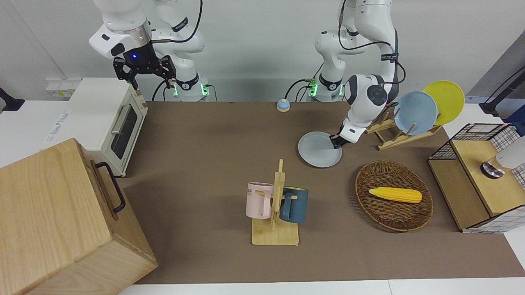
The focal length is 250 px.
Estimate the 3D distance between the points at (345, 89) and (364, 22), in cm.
22.0
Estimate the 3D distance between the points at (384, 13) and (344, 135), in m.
0.41
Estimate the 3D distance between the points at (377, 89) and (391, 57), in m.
0.15
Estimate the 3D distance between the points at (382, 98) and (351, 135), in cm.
16.2
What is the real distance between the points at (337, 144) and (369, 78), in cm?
30.1
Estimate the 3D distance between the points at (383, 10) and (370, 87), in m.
0.24
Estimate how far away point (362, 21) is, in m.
0.81
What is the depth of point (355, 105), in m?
0.84
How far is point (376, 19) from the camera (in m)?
0.80
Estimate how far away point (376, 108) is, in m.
0.80
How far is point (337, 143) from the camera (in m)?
1.05
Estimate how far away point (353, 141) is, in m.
0.89
